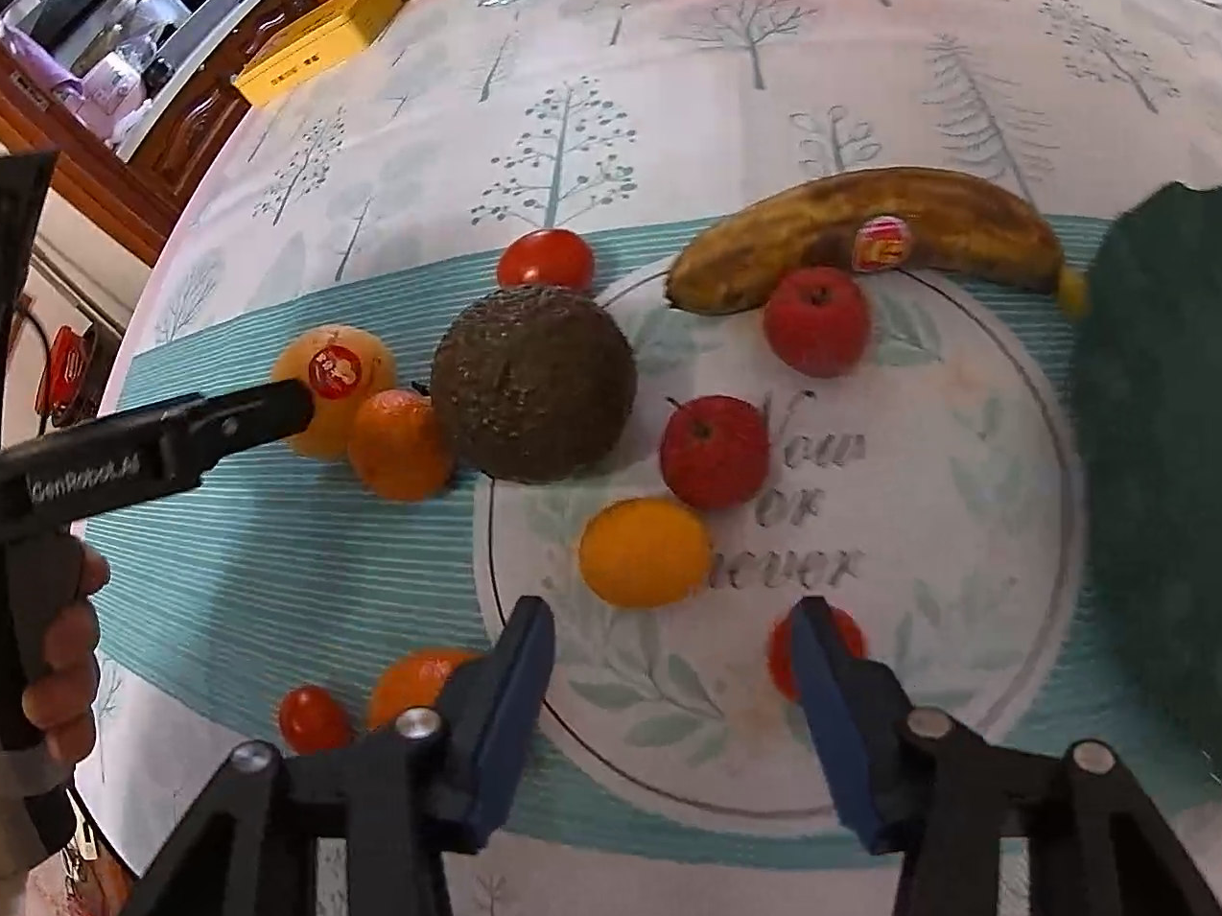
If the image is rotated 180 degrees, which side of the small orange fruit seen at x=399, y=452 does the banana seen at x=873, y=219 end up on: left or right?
left
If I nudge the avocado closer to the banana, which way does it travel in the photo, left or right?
right
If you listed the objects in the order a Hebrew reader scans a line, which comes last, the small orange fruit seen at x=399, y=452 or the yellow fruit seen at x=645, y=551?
the small orange fruit
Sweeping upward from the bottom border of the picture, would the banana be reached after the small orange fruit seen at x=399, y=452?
yes
